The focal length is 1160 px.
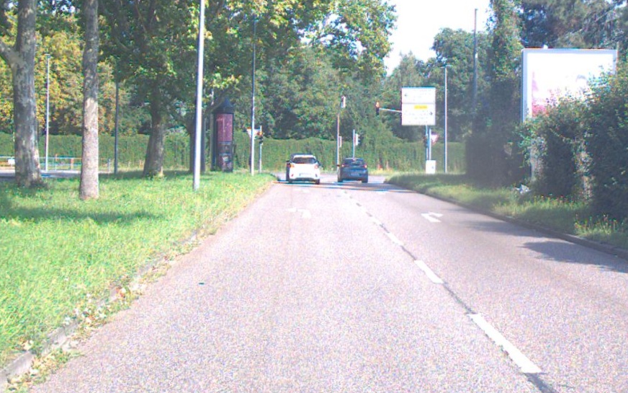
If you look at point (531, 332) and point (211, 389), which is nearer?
point (211, 389)

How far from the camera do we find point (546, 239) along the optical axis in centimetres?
2177

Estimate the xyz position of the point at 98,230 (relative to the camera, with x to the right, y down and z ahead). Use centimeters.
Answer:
(-284, 42, 1544)

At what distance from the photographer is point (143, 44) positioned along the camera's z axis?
4519 cm

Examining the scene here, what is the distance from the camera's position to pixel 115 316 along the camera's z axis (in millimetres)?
10711

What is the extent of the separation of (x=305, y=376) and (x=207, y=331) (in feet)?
7.14

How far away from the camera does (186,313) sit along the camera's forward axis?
36.6ft

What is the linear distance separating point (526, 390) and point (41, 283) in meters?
4.38

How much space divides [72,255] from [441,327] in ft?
13.2

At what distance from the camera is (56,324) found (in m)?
9.22

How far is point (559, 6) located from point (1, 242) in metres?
38.6

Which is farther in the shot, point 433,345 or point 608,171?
point 608,171

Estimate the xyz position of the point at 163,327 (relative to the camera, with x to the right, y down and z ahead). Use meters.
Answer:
(-1.32, 1.09, 10.29)

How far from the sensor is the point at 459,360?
29.3ft

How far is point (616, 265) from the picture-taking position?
17035mm

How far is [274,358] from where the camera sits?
8.91 metres

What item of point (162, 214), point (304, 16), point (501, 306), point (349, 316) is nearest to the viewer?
point (349, 316)

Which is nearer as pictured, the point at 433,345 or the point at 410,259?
the point at 433,345

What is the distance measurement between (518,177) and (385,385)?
36643 millimetres

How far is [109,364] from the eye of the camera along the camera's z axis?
337 inches

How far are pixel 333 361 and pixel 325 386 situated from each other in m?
0.95

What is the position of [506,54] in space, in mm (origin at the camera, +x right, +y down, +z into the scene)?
(7953, -5572, 47524)

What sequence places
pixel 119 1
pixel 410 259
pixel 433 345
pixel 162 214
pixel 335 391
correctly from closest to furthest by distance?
pixel 335 391 < pixel 433 345 < pixel 410 259 < pixel 162 214 < pixel 119 1
